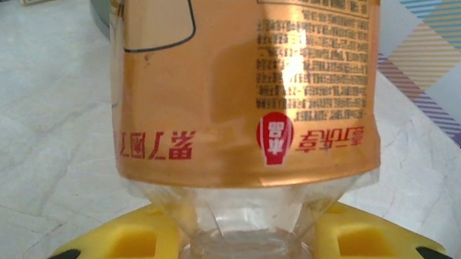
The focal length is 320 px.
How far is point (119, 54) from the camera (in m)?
0.071
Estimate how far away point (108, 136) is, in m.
0.284
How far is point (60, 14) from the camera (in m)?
0.351
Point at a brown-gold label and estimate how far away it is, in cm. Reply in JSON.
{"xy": [245, 14], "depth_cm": 5.9}
